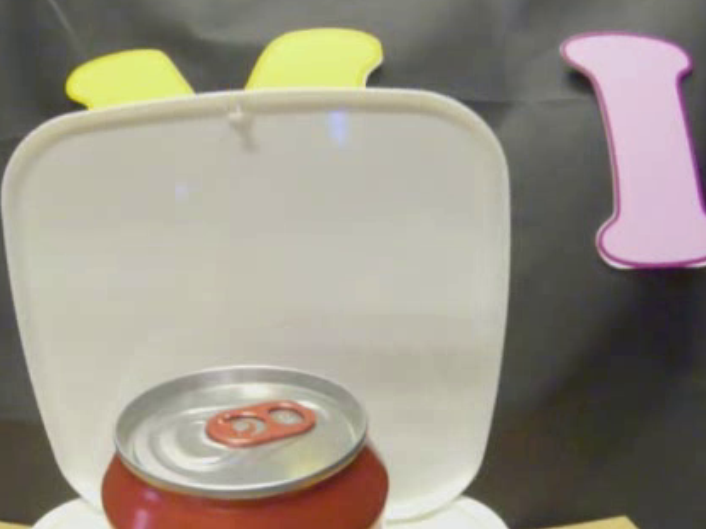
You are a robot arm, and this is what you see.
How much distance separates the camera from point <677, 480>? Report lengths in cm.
58.4 cm from the camera.

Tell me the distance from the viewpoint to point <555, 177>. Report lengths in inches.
I'd estimate 21.6 in.

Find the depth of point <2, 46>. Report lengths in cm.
Somewhere near 53.7 cm.

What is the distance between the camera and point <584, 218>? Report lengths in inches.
Somewhere near 21.4 in.

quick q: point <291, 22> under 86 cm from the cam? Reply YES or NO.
YES

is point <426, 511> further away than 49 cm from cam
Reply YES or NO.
NO

